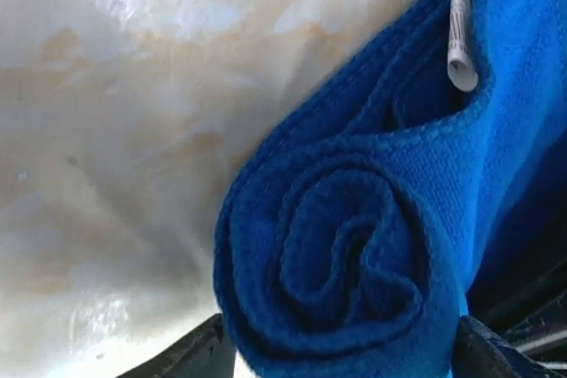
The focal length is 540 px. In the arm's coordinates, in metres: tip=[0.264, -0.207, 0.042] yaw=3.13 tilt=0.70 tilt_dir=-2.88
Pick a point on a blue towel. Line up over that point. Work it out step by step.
Blue towel: at (396, 190)
Spot straight below the gripper: (340, 329)
Error right in the image ≈ 0.015 m
Error up in the image ≈ 0.040 m
Image right, in the arm's axes = (cos(yaw), sin(yaw)) = (cos(3.13), sin(3.13)) = (-1.000, 0.012)
Image up, in the arm's axes = (-sin(yaw), cos(yaw)) = (-0.012, -1.000)
Move = error right × image right + error up × image up = 0.015 × (-1.000, 0.012) + 0.040 × (-0.012, -1.000) = (-0.015, -0.040) m
Goal = tip + move = (0.264, -0.207) + (-0.015, -0.040) = (0.249, -0.247) m
Distance to move = √((-0.015)² + (-0.040)²) = 0.043 m
Lined up to begin with (within 0.02 m)? 0.043 ≥ 0.02, so no
